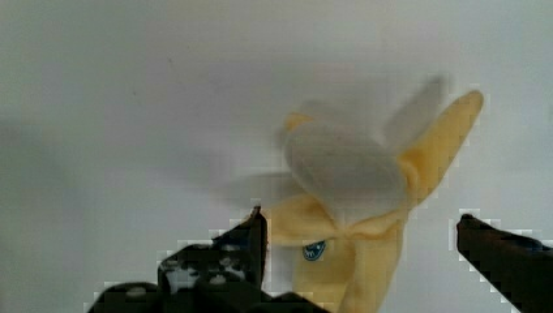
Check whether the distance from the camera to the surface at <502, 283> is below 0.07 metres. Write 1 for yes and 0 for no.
0
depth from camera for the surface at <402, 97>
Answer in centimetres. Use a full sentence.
The surface at <402, 97> appears at a camera distance of 21.0 centimetres.
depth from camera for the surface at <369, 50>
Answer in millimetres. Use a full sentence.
From the lens, the surface at <369, 50> is about 210 millimetres away.
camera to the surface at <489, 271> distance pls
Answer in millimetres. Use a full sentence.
Measured from the camera, the surface at <489, 271> is 146 millimetres away.
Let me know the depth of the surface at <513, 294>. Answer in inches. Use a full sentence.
Seen from the camera, the surface at <513, 294> lies at a depth of 5.1 inches.
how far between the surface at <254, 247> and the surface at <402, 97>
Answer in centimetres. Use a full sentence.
The direct distance between the surface at <254, 247> and the surface at <402, 97> works out to 12.4 centimetres.
